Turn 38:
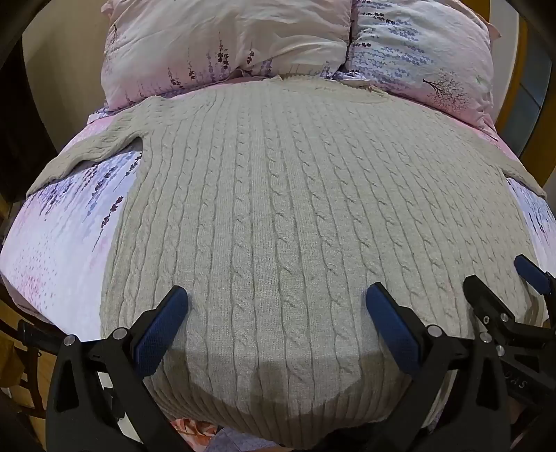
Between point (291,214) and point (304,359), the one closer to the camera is point (304,359).
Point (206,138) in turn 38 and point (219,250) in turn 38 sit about 136 mm from each other.
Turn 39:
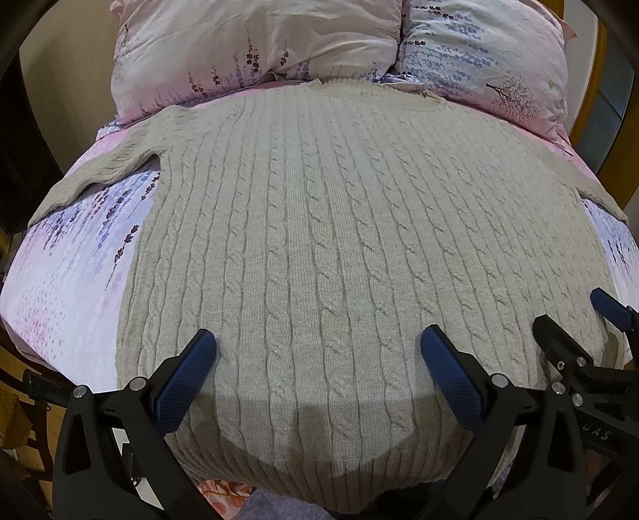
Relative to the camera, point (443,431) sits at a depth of 83 mm.
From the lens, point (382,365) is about 103 mm away.
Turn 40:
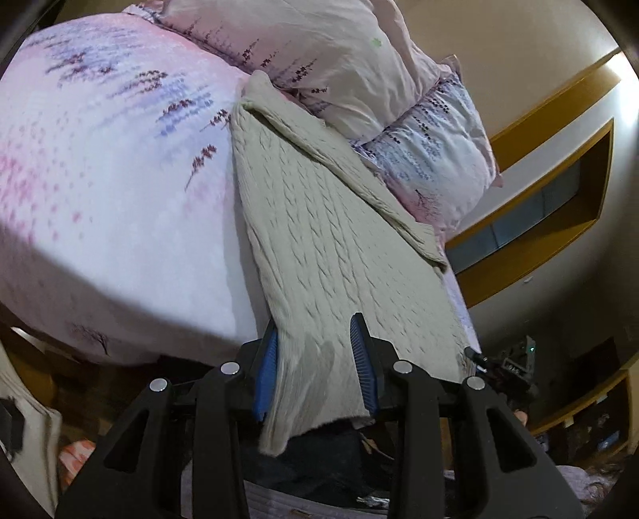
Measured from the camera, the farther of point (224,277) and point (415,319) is point (415,319).
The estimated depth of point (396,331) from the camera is 211 mm.
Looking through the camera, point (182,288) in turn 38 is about 104 mm away.
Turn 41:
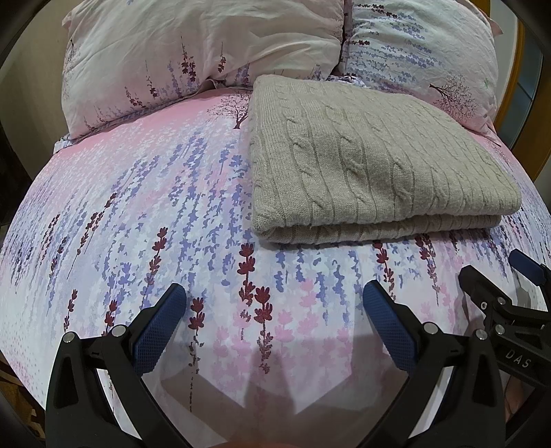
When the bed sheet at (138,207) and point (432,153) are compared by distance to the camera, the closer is point (432,153).
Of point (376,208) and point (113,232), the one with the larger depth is point (113,232).
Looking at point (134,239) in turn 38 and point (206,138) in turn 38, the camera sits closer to point (134,239) in turn 38.
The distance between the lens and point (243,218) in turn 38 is 141 mm.
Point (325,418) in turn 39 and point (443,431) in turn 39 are 56 mm apart.
